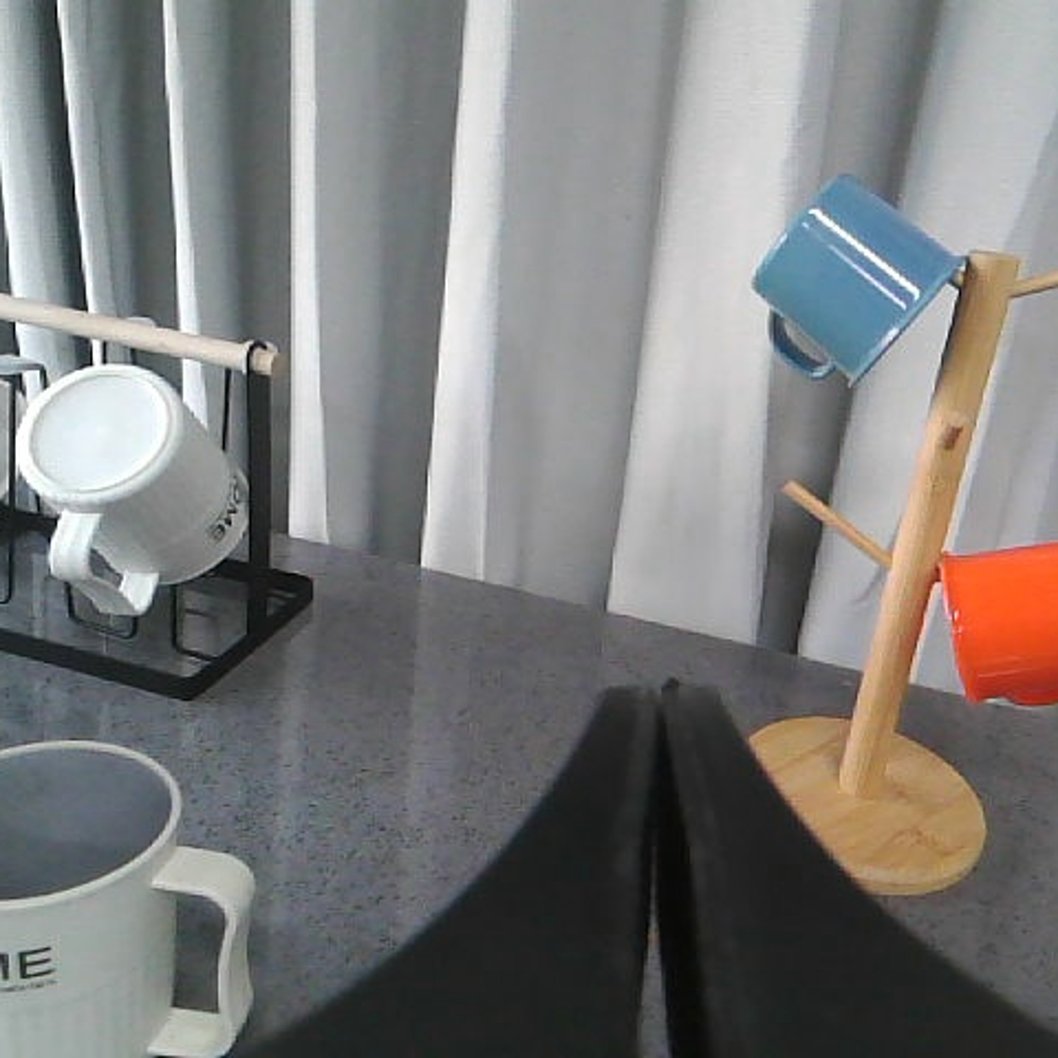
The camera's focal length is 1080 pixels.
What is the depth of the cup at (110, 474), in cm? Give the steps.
Physical size ≈ 11.5 cm
Edge pixels: (48, 391), (188, 578)
Size in pixels = √((188 - 48)² + (578 - 391)²) = 234 px
Distance from the camera = focal length · physical size / size in pixels = 1080 · 11.5 / 234 = 53.1 cm
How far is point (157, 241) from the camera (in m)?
0.753
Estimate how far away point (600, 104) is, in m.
0.657
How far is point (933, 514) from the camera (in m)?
0.506
